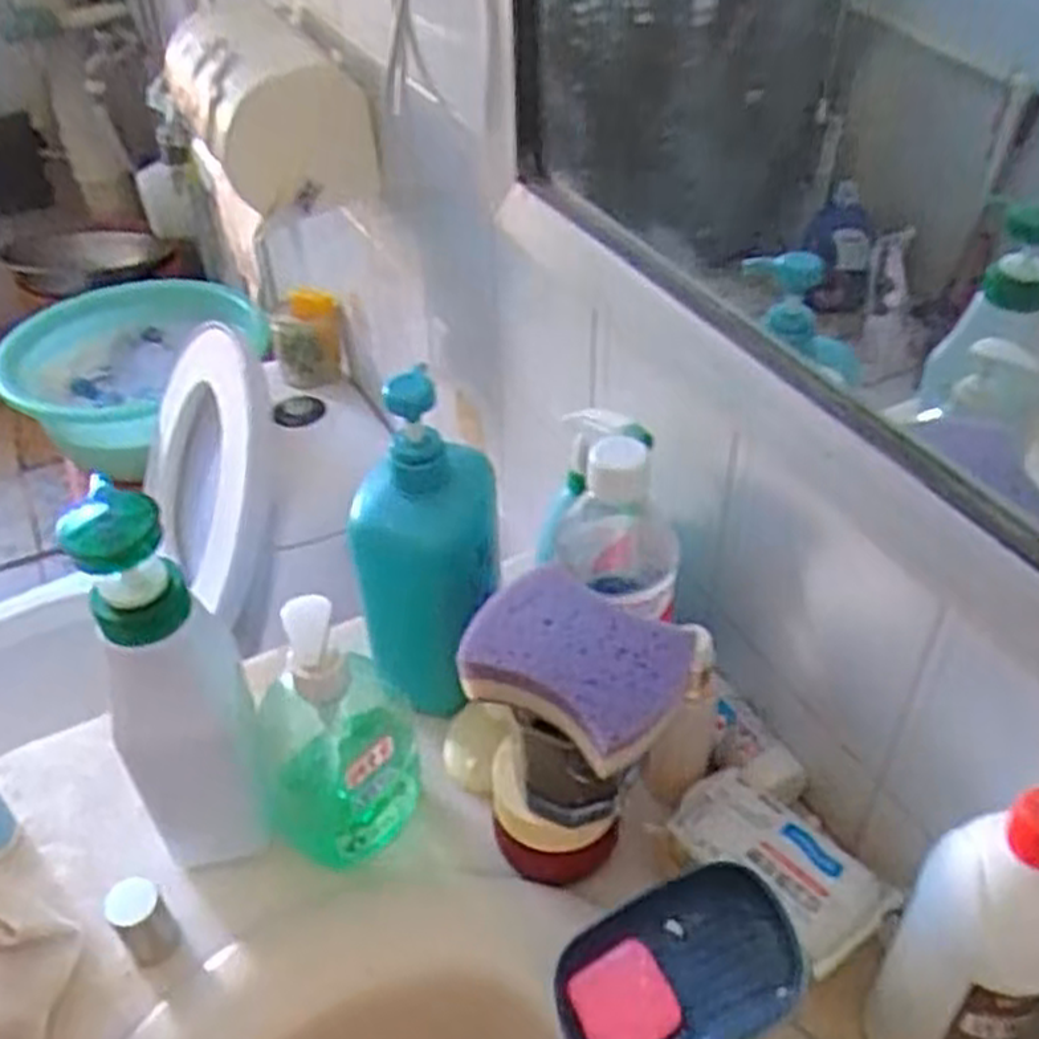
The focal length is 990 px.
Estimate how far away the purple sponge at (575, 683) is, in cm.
47.0
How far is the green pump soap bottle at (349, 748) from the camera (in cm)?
54.0
